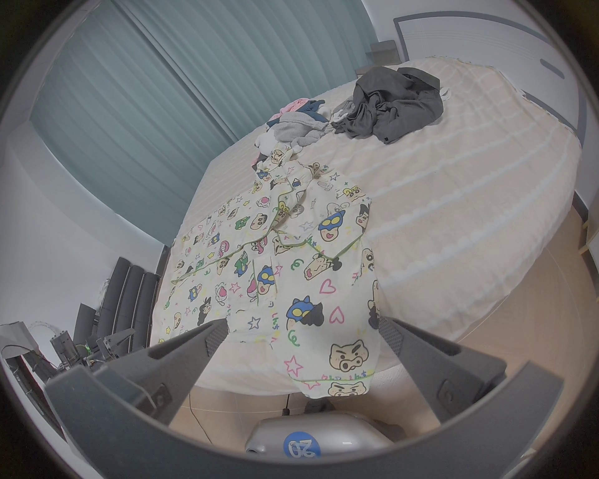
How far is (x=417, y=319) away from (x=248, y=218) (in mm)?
404

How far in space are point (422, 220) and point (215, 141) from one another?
1.641 meters

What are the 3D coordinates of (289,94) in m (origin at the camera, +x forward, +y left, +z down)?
(1.100, 0.081, -1.250)

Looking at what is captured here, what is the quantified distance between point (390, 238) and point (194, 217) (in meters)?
0.778

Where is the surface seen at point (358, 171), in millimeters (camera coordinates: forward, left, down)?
(328, -131, -150)

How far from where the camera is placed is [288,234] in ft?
0.996

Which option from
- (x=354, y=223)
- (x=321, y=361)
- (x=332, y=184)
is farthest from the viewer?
(x=332, y=184)

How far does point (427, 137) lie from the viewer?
11.08 inches

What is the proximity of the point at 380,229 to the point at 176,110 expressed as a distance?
5.619 feet

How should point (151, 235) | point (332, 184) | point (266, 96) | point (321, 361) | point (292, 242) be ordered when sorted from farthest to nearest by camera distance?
point (151, 235), point (266, 96), point (332, 184), point (292, 242), point (321, 361)

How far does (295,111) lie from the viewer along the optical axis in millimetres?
482

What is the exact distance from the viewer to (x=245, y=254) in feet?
1.074

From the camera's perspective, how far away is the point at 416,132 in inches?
12.01

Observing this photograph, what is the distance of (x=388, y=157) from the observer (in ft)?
1.017

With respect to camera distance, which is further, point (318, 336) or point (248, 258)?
point (248, 258)

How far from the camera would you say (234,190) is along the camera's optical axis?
57.9 centimetres

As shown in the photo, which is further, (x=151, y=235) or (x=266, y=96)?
(x=151, y=235)

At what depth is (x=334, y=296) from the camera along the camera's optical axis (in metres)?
0.208

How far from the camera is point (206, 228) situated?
1.688ft

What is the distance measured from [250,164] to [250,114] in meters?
0.916

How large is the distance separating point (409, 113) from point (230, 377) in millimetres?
697

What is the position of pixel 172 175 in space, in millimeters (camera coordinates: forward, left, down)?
(1308, 1279, -654)

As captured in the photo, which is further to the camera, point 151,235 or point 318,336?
point 151,235
